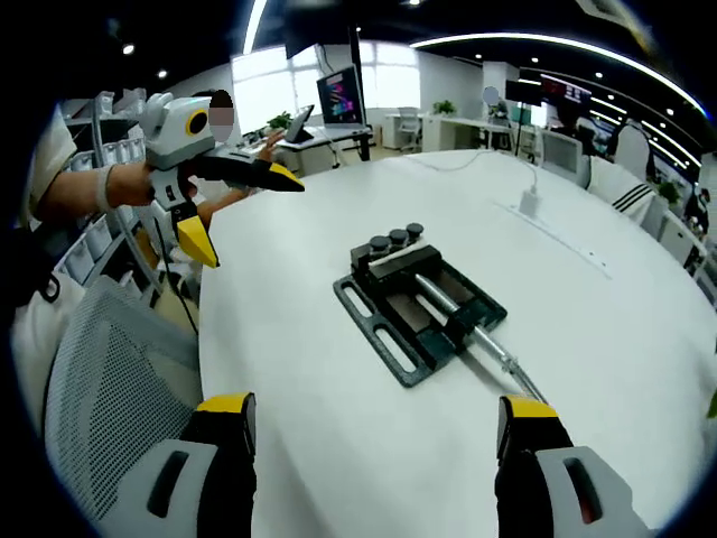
Question: What is the distance between the camera and the spot at pixel column 369, row 100? Round it.
Answer: About 358 centimeters

Question: What's the camera's distance to the spot at pixel column 309, row 450? Round it.
Answer: About 15 centimeters

Question: Estimate, in the real 3D scene, the distance from the spot at pixel column 404, row 316 to the spot at pixel column 229, row 290. Round it.
Answer: About 25 centimeters

Question: Camera distance of the spot at pixel column 179, row 381? Round it.
Answer: About 18 centimeters

Question: what depth is the spot at pixel column 504, row 142 at
Round it.
Answer: About 318 centimeters

Question: Which sits further from the lens, the spot at pixel column 341, row 266 or the spot at pixel column 404, row 316?
Answer: The spot at pixel column 341, row 266

Question: Where along the depth axis is the spot at pixel column 229, row 290, counting from the camera? Round it.
Answer: About 29 centimeters

Question: How far apart are the spot at pixel column 341, row 266 and the spot at pixel column 179, row 381 in real space, point to point? Round it.
Answer: About 25 centimeters

